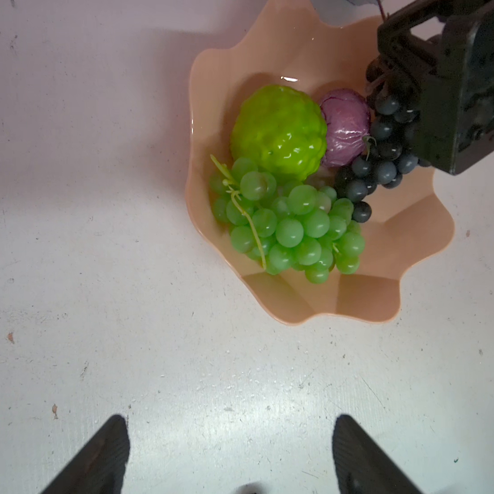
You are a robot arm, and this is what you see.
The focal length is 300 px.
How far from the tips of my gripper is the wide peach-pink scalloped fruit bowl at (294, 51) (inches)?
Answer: 11.1 inches.
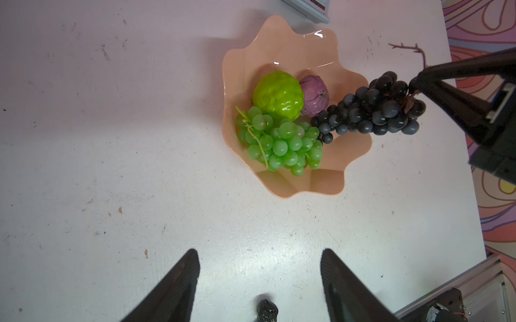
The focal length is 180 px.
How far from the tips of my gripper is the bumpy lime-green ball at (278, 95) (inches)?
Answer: 7.7 inches.
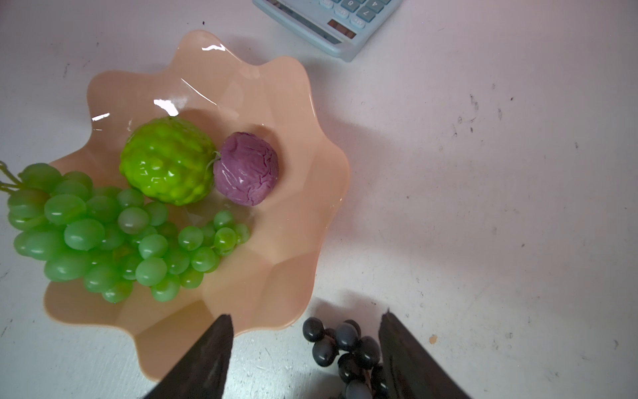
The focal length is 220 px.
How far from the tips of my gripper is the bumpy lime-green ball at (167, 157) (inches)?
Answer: 6.0 inches.
